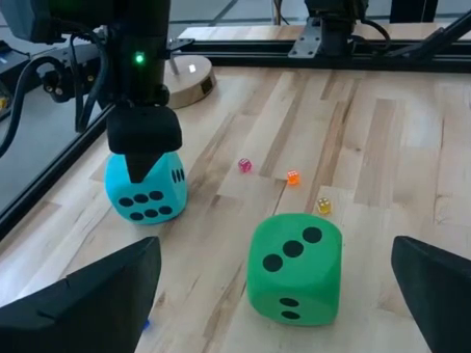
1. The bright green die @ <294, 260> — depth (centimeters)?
About 27.9 cm.
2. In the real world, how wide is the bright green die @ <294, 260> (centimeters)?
That'd be about 7.5 cm.
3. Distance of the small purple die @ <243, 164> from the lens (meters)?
Depth: 0.475 m.
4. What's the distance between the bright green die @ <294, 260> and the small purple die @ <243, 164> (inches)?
That's roughly 8.8 in.
